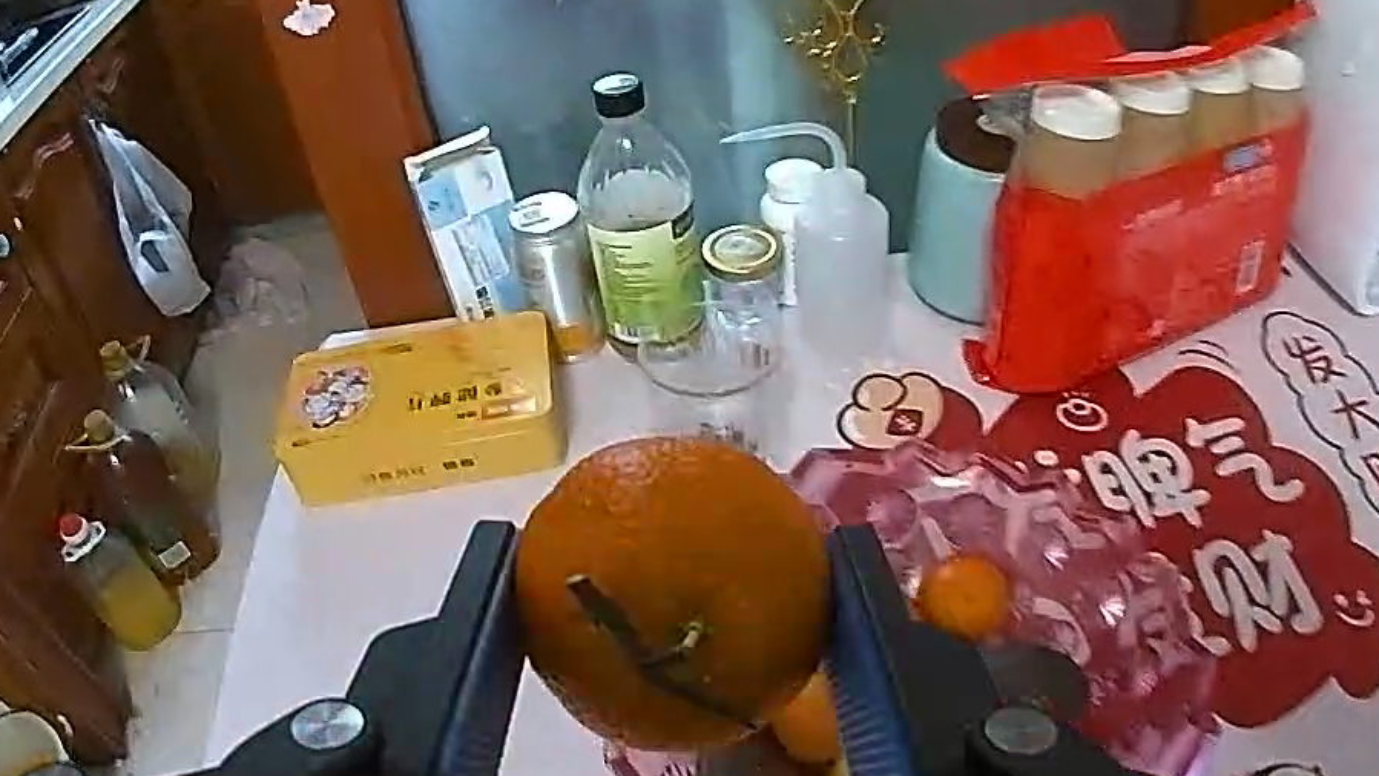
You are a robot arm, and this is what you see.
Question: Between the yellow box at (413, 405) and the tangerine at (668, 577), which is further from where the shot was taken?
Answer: the yellow box

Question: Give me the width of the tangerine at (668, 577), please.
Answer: 0.037 m

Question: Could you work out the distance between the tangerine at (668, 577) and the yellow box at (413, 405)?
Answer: 0.503 m

